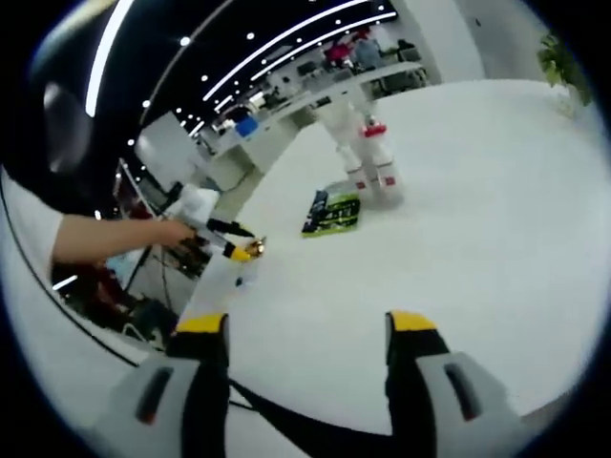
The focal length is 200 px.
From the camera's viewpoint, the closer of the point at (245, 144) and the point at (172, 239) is the point at (172, 239).
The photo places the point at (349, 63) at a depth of 319 cm.
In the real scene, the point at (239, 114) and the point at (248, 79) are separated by 116 cm, point to point.
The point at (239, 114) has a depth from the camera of 405 cm.
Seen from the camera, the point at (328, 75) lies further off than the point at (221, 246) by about 311 cm.
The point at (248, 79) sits 404 cm from the camera.
